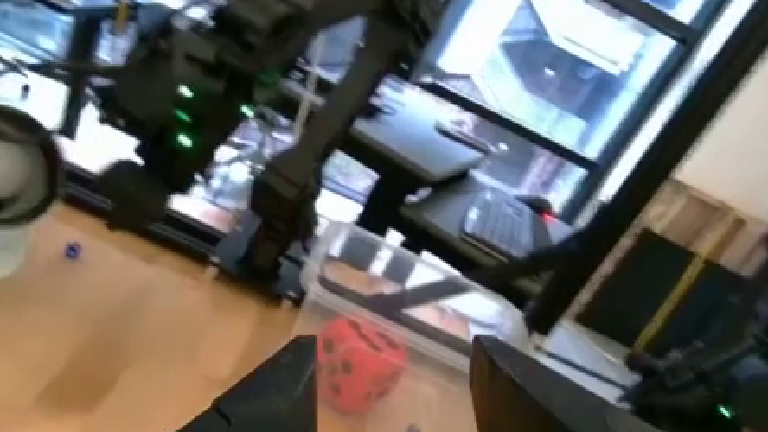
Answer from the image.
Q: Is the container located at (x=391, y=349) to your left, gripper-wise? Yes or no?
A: no
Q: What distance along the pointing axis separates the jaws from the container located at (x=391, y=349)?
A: 0.388 meters
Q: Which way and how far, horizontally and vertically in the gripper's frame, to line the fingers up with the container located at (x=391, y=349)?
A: 0.041 meters to the right / 0.209 meters down
